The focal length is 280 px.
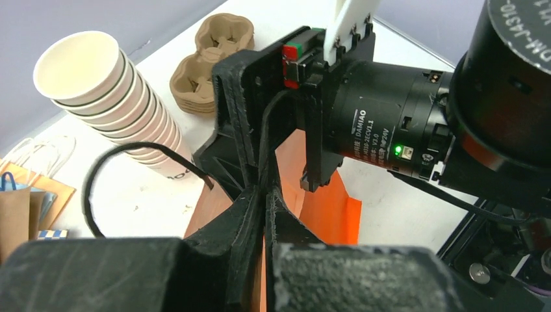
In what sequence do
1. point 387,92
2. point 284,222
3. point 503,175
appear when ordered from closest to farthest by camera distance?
point 284,222 < point 503,175 < point 387,92

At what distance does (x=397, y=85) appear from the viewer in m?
0.135

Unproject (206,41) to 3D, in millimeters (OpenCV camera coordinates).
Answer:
(-133, -234, 557)

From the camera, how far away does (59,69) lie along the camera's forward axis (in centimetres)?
29.2

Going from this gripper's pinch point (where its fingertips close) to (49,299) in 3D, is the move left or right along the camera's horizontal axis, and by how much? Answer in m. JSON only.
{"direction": "left", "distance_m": 0.019}

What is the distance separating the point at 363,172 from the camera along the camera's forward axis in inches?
20.08

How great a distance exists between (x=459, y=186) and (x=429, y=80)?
0.053 meters

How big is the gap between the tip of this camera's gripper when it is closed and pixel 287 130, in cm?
3.5

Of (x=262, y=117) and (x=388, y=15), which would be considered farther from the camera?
(x=388, y=15)

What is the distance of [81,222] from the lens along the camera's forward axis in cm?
50.2

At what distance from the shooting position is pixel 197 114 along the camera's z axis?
52.3 centimetres

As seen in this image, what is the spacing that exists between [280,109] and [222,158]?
2.54 inches

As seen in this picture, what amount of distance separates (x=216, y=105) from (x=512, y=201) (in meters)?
0.139

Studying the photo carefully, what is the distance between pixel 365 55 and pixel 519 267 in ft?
1.593

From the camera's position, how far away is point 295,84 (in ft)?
0.438

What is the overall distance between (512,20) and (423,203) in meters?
0.470

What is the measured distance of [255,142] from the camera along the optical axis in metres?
0.131

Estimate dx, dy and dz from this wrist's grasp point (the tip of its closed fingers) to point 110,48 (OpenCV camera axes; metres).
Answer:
(-0.165, -0.132, 0.139)

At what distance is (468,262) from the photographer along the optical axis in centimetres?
43.5

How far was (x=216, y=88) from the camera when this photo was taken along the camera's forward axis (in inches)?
4.78

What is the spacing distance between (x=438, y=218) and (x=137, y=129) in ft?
1.585

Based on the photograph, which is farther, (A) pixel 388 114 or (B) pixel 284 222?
(A) pixel 388 114

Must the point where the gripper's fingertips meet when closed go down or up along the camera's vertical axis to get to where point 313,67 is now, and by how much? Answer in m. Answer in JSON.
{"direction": "up", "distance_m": 0.059}

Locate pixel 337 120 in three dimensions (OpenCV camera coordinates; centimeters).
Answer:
(3.3, -2.0, 14.8)

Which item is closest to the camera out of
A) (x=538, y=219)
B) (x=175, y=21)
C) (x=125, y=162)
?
(x=538, y=219)

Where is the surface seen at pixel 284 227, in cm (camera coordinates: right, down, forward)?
(0.3, 2.1, 8.8)
